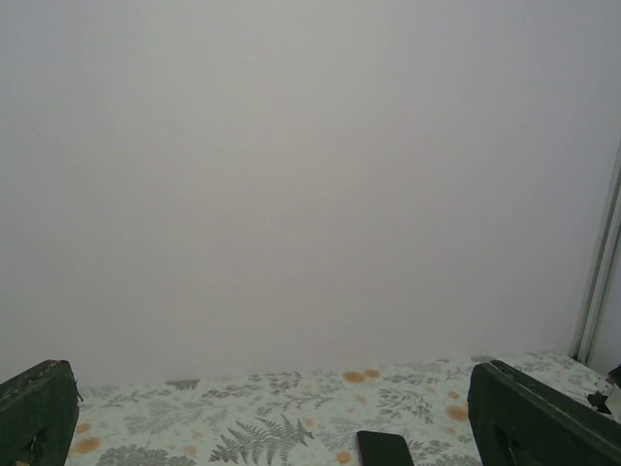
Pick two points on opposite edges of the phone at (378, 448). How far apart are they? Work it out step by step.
True span ≈ 6.9 cm
Edge pixels: (359, 448), (408, 448)
Span in the image = 408 − 359 = 49 px
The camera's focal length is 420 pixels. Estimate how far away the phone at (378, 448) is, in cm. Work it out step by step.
Depth = focal length × true span ÷ span in the image = 420 × 6.9 ÷ 49 = 59.1 cm
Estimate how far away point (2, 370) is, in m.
0.66
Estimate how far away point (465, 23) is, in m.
0.68
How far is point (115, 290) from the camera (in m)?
0.67
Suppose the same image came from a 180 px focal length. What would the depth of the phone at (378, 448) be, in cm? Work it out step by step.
Depth = focal length × true span ÷ span in the image = 180 × 6.9 ÷ 49 = 25.3 cm
